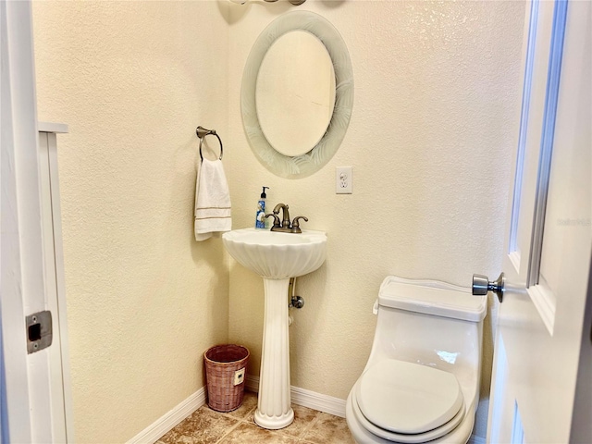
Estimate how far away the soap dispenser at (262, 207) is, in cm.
198.2
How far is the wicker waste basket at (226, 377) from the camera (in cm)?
193.7
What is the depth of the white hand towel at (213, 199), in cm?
184.5
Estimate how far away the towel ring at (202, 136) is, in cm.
185.9
